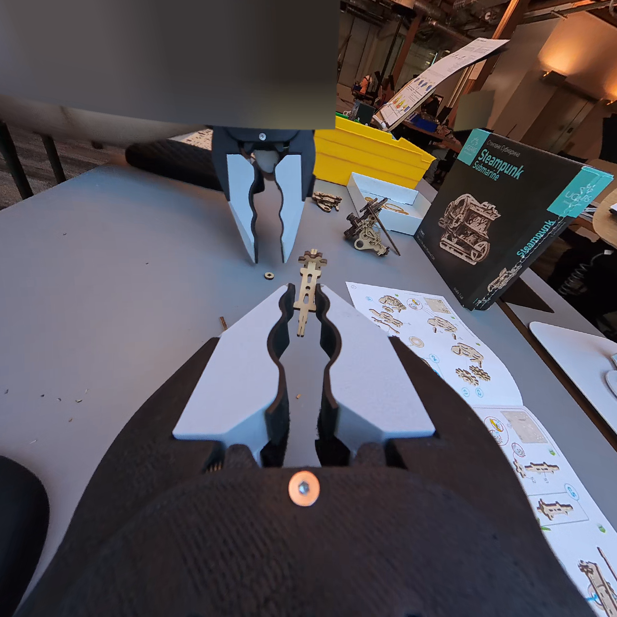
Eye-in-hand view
Prompt: Give me the range from the camera to the spot at (37, 211). (Unit: centimeters)
Response: 25.6cm or so.

Prompt: Tell me how far into the scene the washer at (269, 275) sits, measured from the camera. (Unit: centimeters)
Response: 27.9cm from the camera.

Prompt: What's the spatial distance between the part-built wooden assembly at (367, 230) and the spot at (335, 168) in centimeters?
Response: Approximately 27.4cm.

Prompt: camera to the part-built wooden assembly at (367, 230) distance pls
(Unit: centimeters)
Response: The part-built wooden assembly at (367, 230) sits about 36.5cm away.

Prompt: At what distance from the camera does the spot at (362, 319) appear in centimeters?
Response: 10.4cm.

